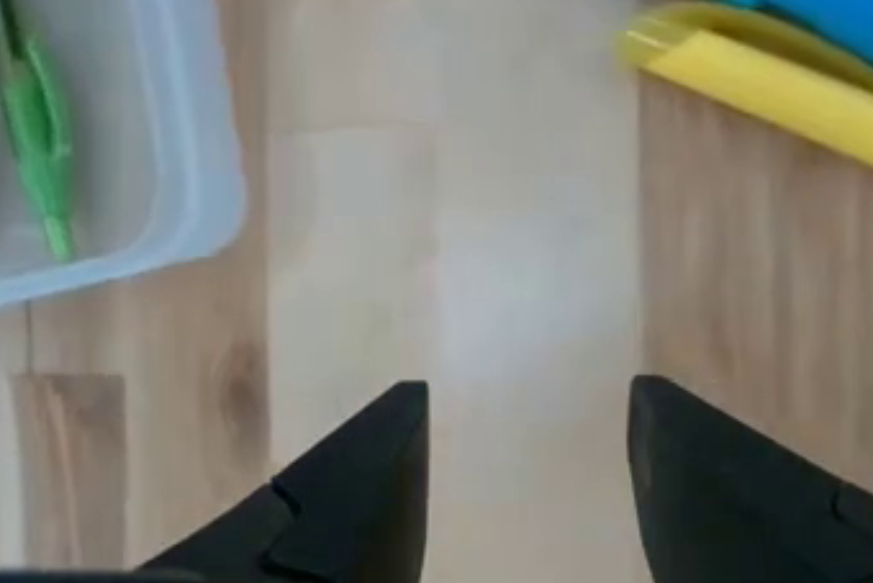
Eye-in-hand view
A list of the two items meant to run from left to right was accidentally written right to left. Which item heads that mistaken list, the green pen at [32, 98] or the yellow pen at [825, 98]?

The yellow pen.

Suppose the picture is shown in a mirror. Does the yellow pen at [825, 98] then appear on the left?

Yes.

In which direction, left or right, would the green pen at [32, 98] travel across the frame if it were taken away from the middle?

Left.

